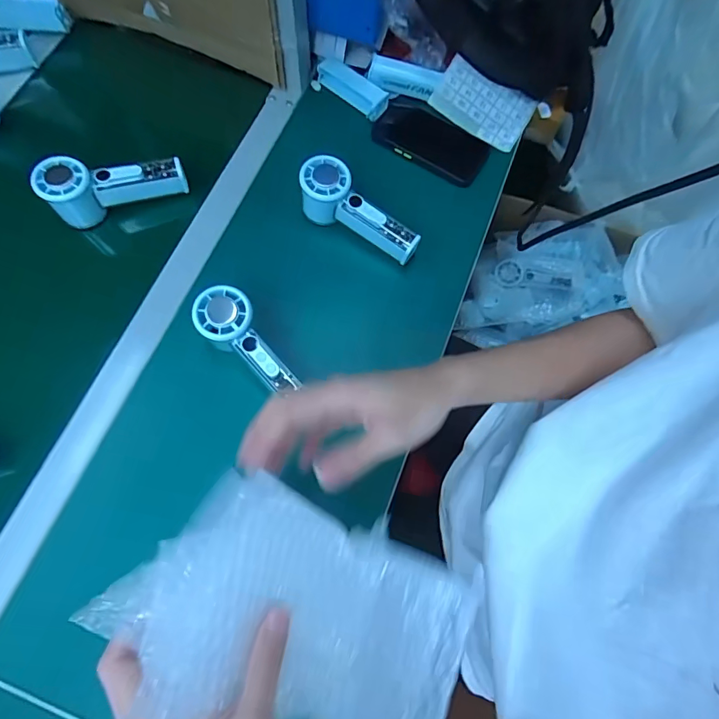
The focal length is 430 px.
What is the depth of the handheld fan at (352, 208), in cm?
50.0
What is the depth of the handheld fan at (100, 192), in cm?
50.4
